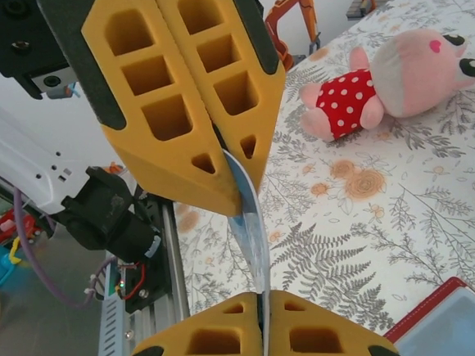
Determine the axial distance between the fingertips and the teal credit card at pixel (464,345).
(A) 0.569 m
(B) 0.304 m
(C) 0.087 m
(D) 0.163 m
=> C
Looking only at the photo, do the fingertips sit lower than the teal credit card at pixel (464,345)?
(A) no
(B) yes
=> A
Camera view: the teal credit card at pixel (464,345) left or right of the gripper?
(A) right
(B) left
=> A
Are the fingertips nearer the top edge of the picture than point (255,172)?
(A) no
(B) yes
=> A
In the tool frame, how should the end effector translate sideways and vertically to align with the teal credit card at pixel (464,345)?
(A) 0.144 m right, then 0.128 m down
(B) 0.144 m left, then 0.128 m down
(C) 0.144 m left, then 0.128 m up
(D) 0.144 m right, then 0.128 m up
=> A
